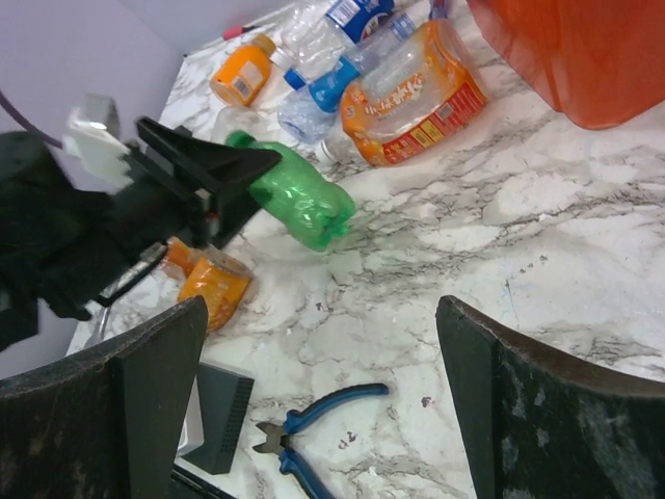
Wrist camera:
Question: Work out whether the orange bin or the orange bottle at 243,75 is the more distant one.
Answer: orange bottle

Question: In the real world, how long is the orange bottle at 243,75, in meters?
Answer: 0.122

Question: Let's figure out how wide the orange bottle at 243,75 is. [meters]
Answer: 0.066

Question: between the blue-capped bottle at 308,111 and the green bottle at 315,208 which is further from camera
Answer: blue-capped bottle

